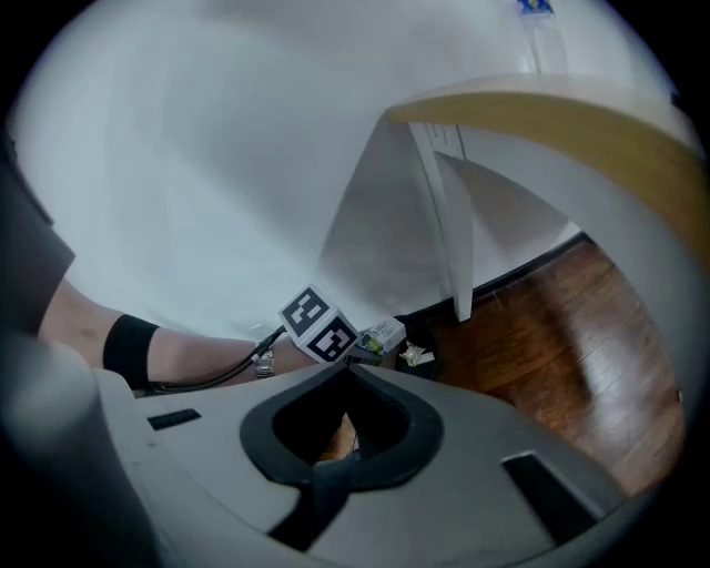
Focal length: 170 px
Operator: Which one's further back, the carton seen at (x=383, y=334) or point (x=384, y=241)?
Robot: point (x=384, y=241)
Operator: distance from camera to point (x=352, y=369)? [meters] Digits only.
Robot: 0.096
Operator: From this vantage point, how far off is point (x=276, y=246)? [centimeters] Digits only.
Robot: 37.9
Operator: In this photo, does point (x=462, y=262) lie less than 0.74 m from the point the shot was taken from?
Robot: Yep.
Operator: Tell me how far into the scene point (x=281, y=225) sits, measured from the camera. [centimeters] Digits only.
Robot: 33.9
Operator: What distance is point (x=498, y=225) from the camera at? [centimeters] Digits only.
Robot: 37.1
